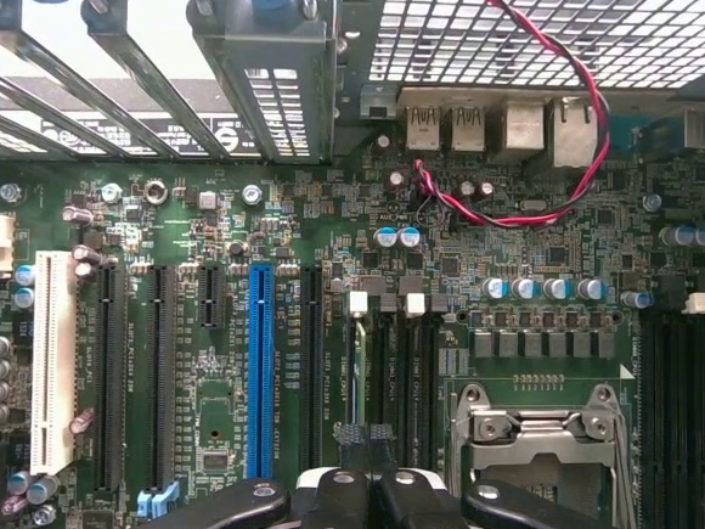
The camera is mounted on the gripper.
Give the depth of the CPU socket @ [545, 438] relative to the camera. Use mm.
About 195 millimetres.
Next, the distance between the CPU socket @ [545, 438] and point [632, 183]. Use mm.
About 115 millimetres.
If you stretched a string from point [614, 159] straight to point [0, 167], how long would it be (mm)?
About 260 millimetres.
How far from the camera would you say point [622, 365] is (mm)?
About 205 millimetres.
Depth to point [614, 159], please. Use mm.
About 207 millimetres.
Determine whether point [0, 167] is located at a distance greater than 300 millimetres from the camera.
Nope.
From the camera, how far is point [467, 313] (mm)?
About 202 millimetres.
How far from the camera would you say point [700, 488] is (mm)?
About 204 millimetres.
